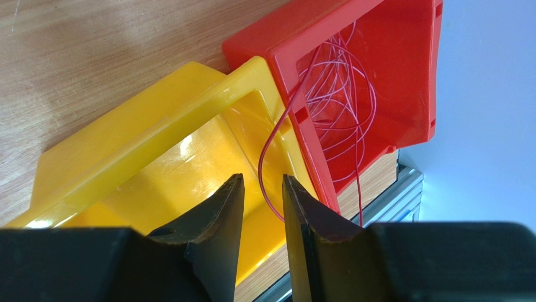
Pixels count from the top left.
- the red bin at column 403, row 50 offset from gripper (L/R): 10 cm right
- the red bin at column 403, row 50 along-axis offset from fingertips: 9 cm
